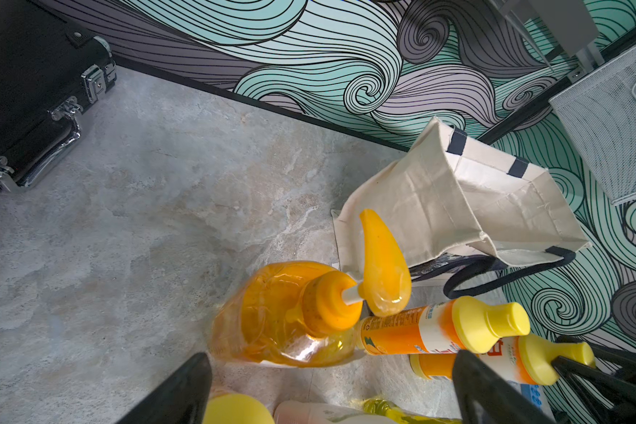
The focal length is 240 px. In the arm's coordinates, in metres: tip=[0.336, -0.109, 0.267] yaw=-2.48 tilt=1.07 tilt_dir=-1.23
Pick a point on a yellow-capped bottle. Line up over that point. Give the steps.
Yellow-capped bottle: pixel (455, 325)
Spot straight below the gripper: (265, 362)
Error right in the picture ≈ 0.198 m
Error up in the picture ≈ 0.032 m
Picture right, in the arm's axes = (cos(yaw), sin(yaw)) = (cos(-2.48), sin(-2.48)) = (-0.789, -0.614)
Picture up, in the arm's axes = (-sin(yaw), cos(yaw)) = (0.614, -0.789)
Move = error right * picture right + error up * picture up = 0.198 * (-0.789, -0.614) + 0.032 * (0.614, -0.789) = (-0.137, -0.147) m
Target = tip + move = (0.336, -0.109) + (-0.137, -0.147) = (0.199, -0.256) m
Length of the move = sqrt((-0.137)^2 + (-0.147)^2) = 0.201 m
Lined up to begin with (within 0.02 m)? 0.201 >= 0.02, so no
